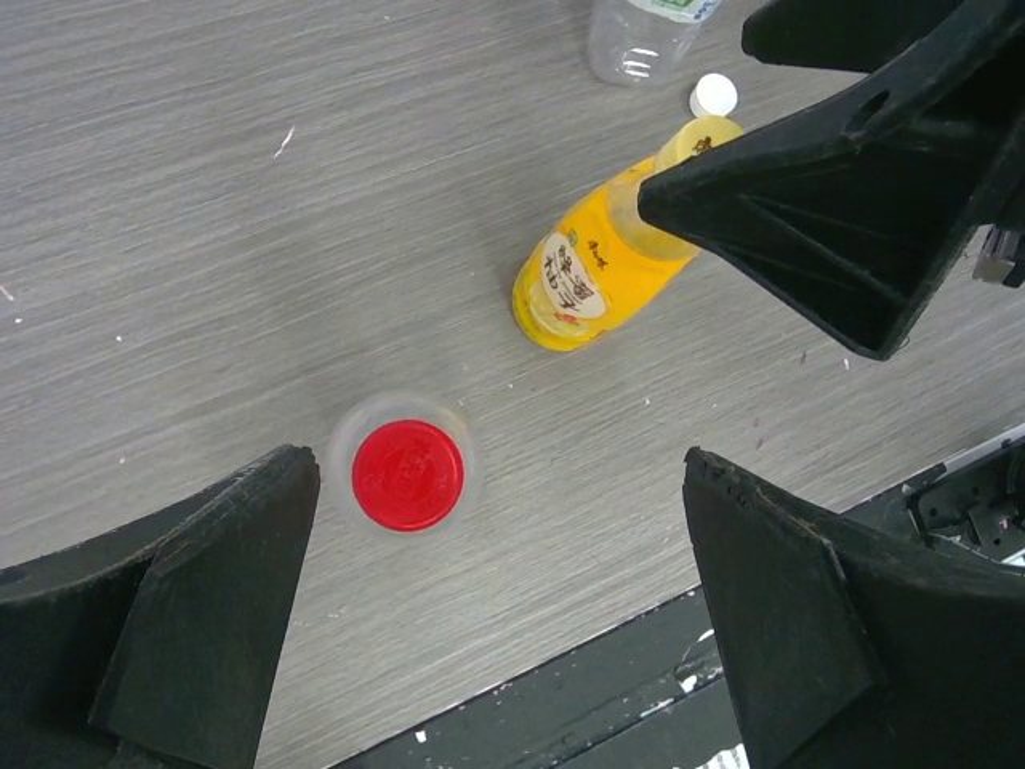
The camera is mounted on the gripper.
**To put a marker next to the white cap located at column 713, row 96 on the side nearest the red cap located at column 407, row 465, should it go on the right or left of the white cap located at column 713, row 96 in the photo?**
left

**In image terms, which way, right or left, should the gripper shift to go from the red cap located at column 407, row 465 over to the yellow bottle located at column 602, row 263?**
right

**If you swept your eyes up from the bottom edge of the picture, which of the red cap located at column 407, row 465 or the yellow bottle located at column 602, row 263 would you come to first?**
the red cap

**Rotating the picture 90 degrees counterclockwise, which would sit farther left, the yellow bottle located at column 602, row 263 or the white cap located at column 713, row 96?**
the white cap

**Rebuilding this photo as paper cutout layers, should the red cap located at column 407, row 465 be placed in front of the yellow bottle located at column 602, row 263?**
yes

**To make the centring error on the white cap located at column 713, row 96 worse, should the camera be rotated left or right?**
left

